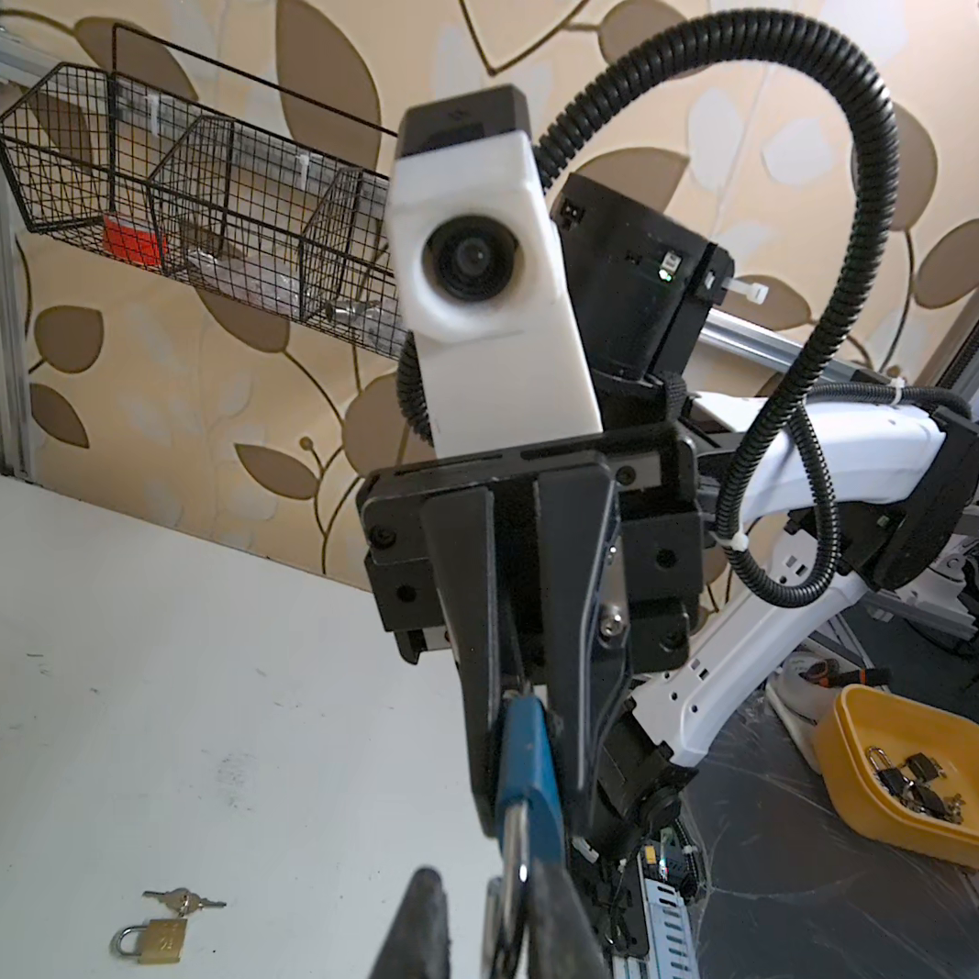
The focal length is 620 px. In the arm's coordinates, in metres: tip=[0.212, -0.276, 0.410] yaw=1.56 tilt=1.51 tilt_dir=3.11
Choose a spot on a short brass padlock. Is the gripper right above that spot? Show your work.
Short brass padlock: pixel (161, 934)
Spot straight below the gripper: (487, 906)
Gap right in the picture ≈ -0.127 m
Gap up in the picture ≈ 0.186 m (measured in the arm's xy plane; from this camera angle, the point appears below the landing spot)
Picture right, in the arm's axes = (cos(yaw), sin(yaw)) = (cos(1.56), sin(1.56)) = (0.011, 1.000)
Picture up, in the arm's axes = (-sin(yaw), cos(yaw)) = (-1.000, 0.011)
Move = gap right × picture right + gap up × picture up = -0.127 × (0.011, 1.000) + 0.186 × (-1.000, 0.011) = (-0.187, -0.125) m
Target = tip + move = (0.212, -0.276) + (-0.187, -0.125) = (0.025, -0.401) m
Length of the move = √((-0.187)² + (-0.125)²) = 0.225 m
Lined up (within 0.02 m)? 0.225 ≥ 0.02, so no
